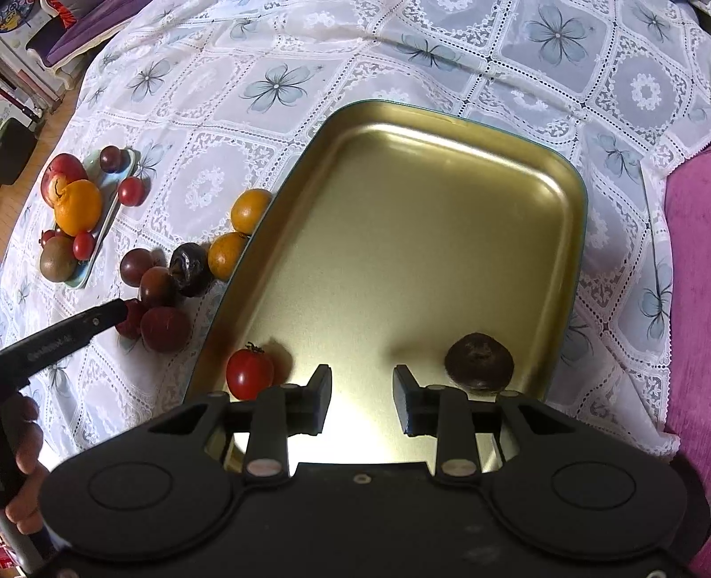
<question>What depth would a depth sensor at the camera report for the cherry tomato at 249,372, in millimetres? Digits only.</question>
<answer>204</answer>
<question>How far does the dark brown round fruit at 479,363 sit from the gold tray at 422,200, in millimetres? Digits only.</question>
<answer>130</answer>
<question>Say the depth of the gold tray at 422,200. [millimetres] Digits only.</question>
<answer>246</answer>
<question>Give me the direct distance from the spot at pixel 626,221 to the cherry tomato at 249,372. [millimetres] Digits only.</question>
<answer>365</answer>
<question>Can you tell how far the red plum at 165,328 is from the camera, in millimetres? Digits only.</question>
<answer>226</answer>
